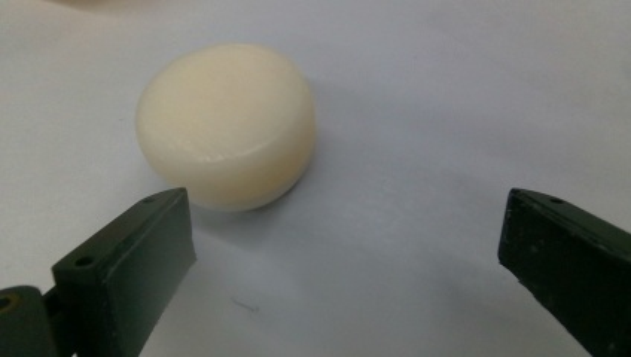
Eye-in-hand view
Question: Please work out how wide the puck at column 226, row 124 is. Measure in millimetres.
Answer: 63

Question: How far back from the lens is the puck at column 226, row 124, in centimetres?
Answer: 11.0

